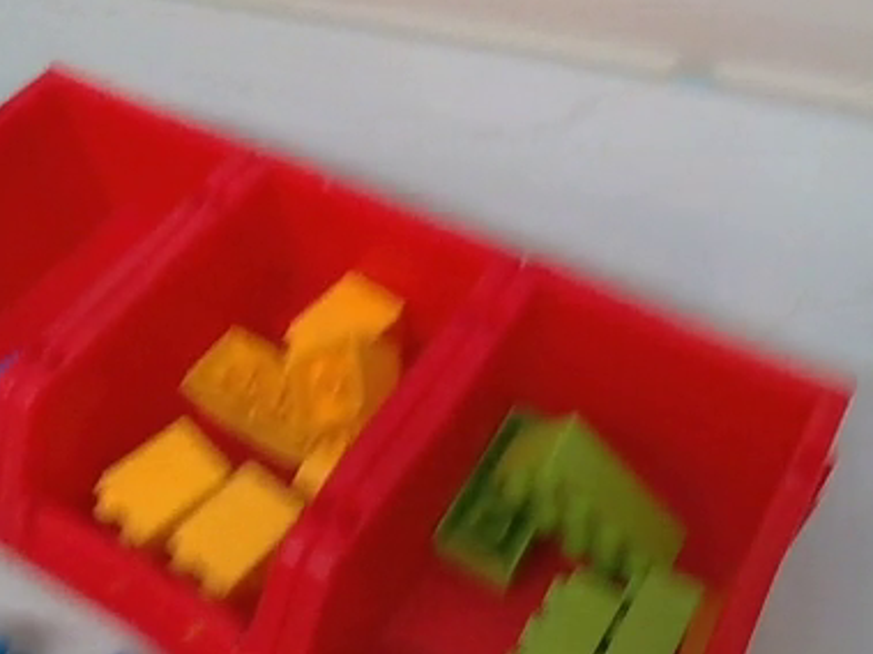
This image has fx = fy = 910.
Input: For a person standing opposite the camera and facing it, which side of the lime green brick seen at x=581, y=493 is the yellow lego seen at x=153, y=489 on from their point of view, left or right?
Output: Right.
Input: The lime green brick seen at x=581, y=493 is bigger than the red tray seen at x=90, y=236 in real life: false or true?
Output: False.
Input: Which would need a smaller patch of clear table to be put down, the red tray seen at x=90, y=236 or the lime green brick seen at x=581, y=493?
Output: The lime green brick.
Input: Would pulling the yellow lego seen at x=153, y=489 toward the lime green brick seen at x=581, y=493 mean dragging it to the left in the image?
Output: No.
